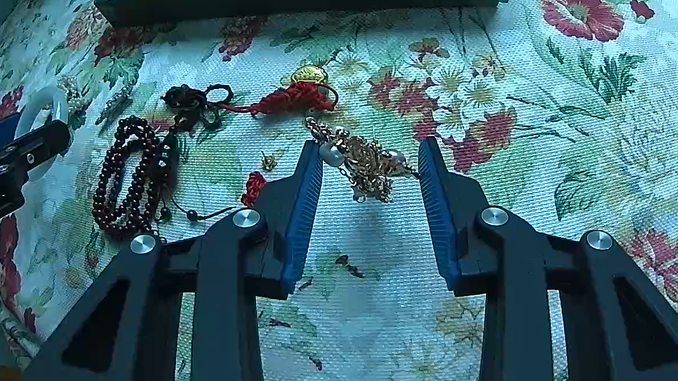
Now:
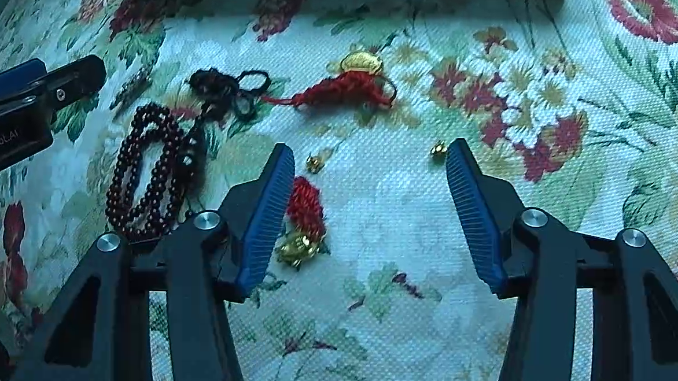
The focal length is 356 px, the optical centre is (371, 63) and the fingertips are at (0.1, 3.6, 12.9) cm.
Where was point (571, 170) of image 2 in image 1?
[500, 160]
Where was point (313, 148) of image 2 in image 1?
[268, 150]
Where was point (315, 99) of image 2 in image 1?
[269, 108]
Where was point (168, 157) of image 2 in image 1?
[146, 162]
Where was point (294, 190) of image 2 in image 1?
[248, 184]
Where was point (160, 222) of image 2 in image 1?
[139, 218]
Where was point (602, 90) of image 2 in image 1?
[531, 88]
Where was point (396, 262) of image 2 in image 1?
[338, 246]
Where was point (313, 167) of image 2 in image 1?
[267, 165]
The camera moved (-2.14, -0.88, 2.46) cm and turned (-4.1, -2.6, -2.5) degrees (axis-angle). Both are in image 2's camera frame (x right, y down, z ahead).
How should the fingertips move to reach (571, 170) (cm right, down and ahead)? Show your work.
In image 1: (500, 160)
Lens distortion: too large to triangulate
Estimated depth ≈ 13.5 cm
Right of the camera ≈ 8.9 cm
Down from the camera ≈ 4.8 cm
From the fingertips = (right, down, depth) - fingertips = (8.9, 4.8, 13.5) - (0.1, 3.6, 12.9) = (8.8, 1.2, 0.6) cm
Between the fingers? no
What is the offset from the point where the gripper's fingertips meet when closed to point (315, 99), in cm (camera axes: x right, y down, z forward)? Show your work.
In image 1: (269, 108)
Lens distortion: too large to triangulate
Estimated depth ≈ 16.8 cm
Right of the camera = (x - centre x) × depth / focal length = (315 - 371) × 16.8 / 356 = -2.6 cm
Down from the camera = (y - centre y) × depth / focal length = (99 - 63) × 16.8 / 356 = 1.7 cm
From the fingertips = (right, down, depth) - fingertips = (-2.6, 1.7, 16.8) - (0.1, 3.6, 12.9) = (-2.7, -1.9, 3.9) cm
Between the fingers? no
